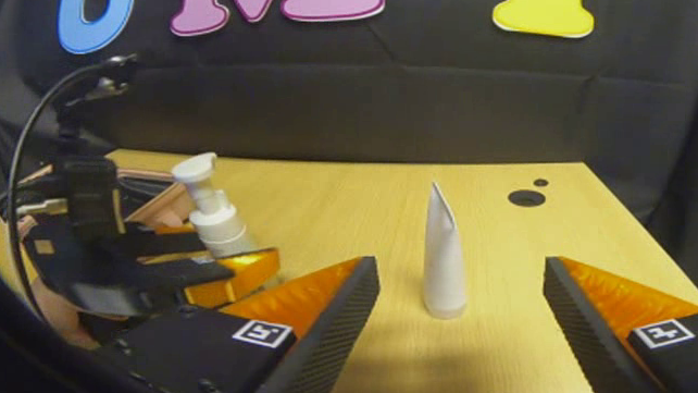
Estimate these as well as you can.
Input: farther from camera: pixel <683, 59> than the white tube located at <444, 255>?
A: Yes
B: No
Output: A
Input: Report the depth value at pixel <275, 334>.
A: 0.163 m
B: 0.086 m
Output: B
Input: distance camera pixel <569, 304>
A: 0.094 m
B: 0.050 m
Output: A
Input: Where along the depth axis is pixel <485, 389>, counting from the camera?
A: 0.528 m
B: 0.315 m
C: 0.112 m
D: 0.188 m
Output: D
Input: In this image, which is closer: pixel <268, 139> or pixel <440, 331>?
A: pixel <268, 139>
B: pixel <440, 331>
Output: B
Input: distance from the white tube located at <444, 255> to pixel <440, 331>?
A: 0.081 m
B: 0.046 m
Output: A
Input: Depth estimate for pixel <455, 308>, please.
A: 0.256 m
B: 0.124 m
Output: A
